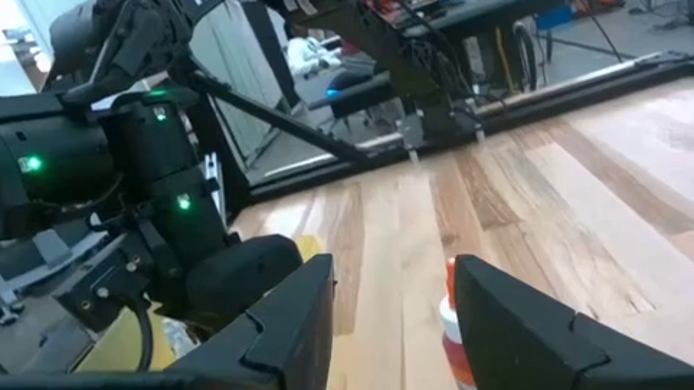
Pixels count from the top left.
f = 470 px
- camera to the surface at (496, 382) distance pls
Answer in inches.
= 3.2
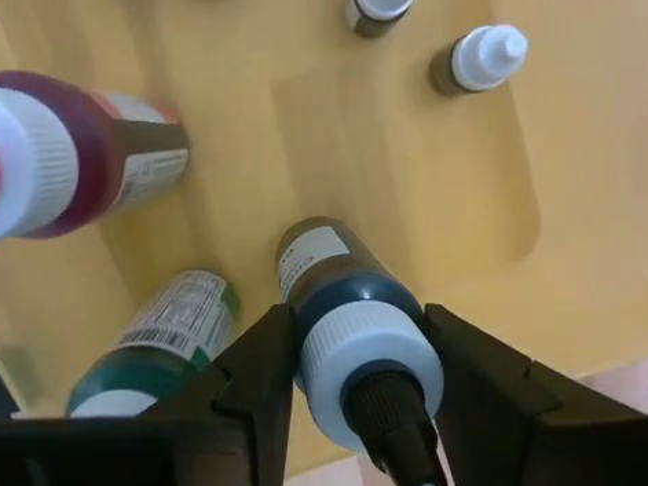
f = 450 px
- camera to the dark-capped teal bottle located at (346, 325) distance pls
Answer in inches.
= 3.6
